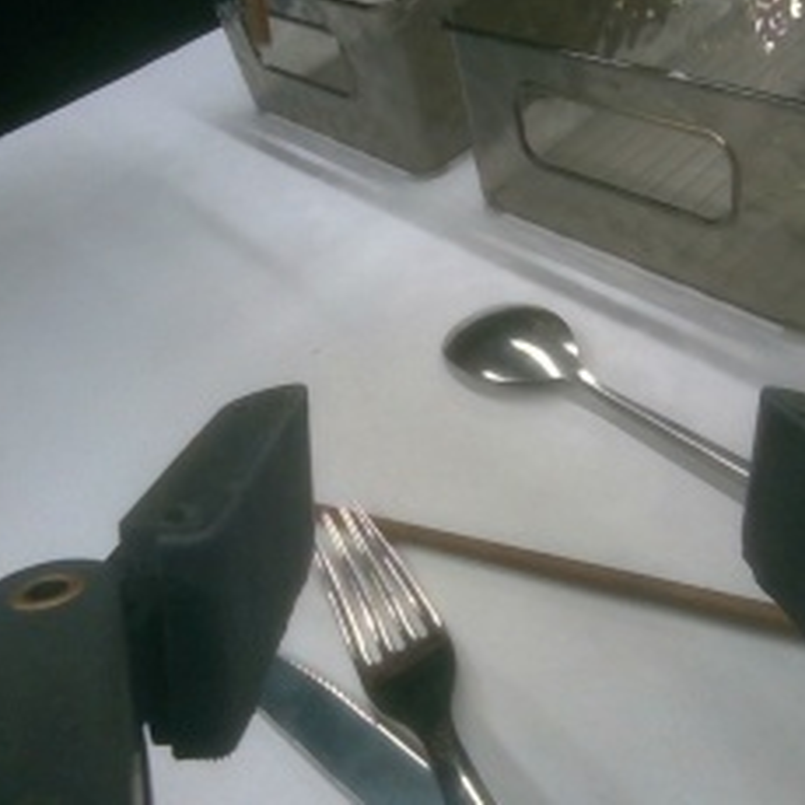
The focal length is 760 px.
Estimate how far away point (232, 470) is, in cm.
7.8
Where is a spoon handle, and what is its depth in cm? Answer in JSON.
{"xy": [694, 453], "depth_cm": 21.5}
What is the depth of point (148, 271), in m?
0.332
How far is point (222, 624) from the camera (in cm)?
6.9
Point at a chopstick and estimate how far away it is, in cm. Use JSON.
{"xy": [705, 603], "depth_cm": 18.3}
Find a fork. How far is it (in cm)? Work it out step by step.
Position in the image: (397, 638)
Endpoints: (363, 675), (449, 636)
Span in pixels = √((449 − 363)² + (675 − 636)²) = 94 px
Physical span ≈ 2.3 cm
Distance from the camera = focal length × physical span ÷ span in pixels = 760 × 2.3 ÷ 94 = 18.6 cm
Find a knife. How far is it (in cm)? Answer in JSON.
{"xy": [362, 754], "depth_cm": 17.4}
